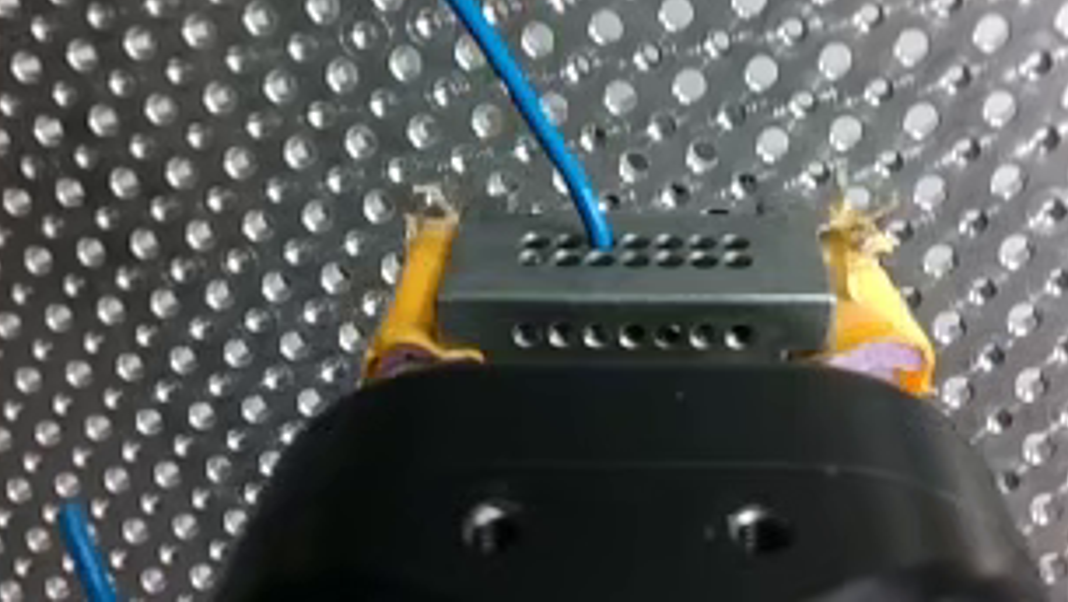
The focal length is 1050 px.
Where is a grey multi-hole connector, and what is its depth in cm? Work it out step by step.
Pixel: (709, 285)
Edges: (442, 286), (828, 286)
Span in the image = 828 - 442 = 386 px
Actual span ≈ 4.2 cm
Depth = focal length * actual span / span in the image = 1050 * 4.2 / 386 = 11.4 cm
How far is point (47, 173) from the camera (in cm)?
33.0
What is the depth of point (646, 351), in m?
0.116
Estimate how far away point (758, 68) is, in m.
0.283
